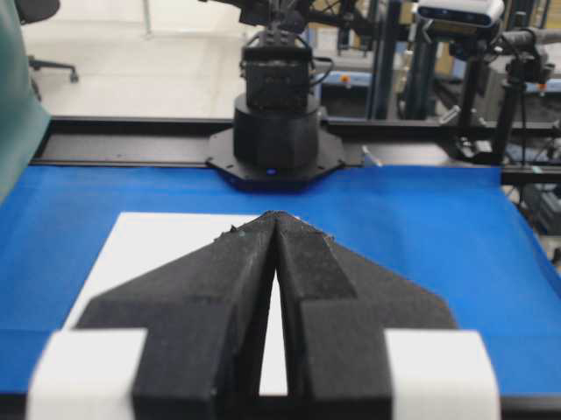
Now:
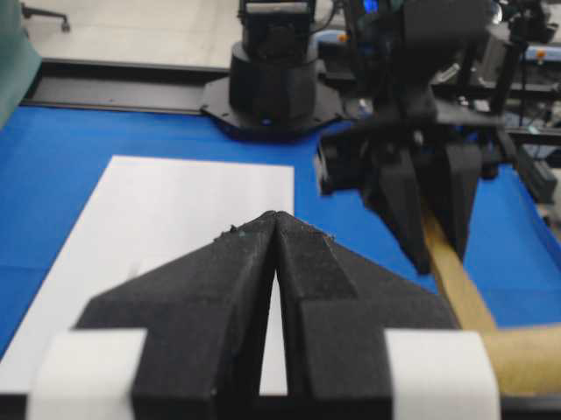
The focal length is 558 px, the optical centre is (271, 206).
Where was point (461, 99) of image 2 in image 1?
[463, 140]
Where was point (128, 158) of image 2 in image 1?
[135, 215]
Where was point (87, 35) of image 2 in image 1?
[95, 85]
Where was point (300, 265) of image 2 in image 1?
on the gripper
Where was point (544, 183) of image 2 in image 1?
[553, 215]
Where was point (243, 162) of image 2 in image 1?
[249, 213]
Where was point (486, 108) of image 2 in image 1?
[488, 149]
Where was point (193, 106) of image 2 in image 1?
[199, 158]
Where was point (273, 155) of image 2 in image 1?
[278, 205]
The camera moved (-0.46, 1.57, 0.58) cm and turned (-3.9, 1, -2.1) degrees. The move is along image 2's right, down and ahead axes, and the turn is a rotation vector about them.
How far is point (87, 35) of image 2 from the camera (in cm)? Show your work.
Same point in image 1: (95, 85)
Lens distortion: small
Corrected for the turn = (95, 85) rotated by (3.9, -1, 2.1) degrees = (86, 37)
Parallax in y = 37 - 35 = 2 px, too small to triangulate
Depth by eye ≈ 369.3 cm
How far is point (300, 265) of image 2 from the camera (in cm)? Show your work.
Same point in image 1: it moves with the camera, so can't triangulate
Depth by eye ≈ 11.2 cm
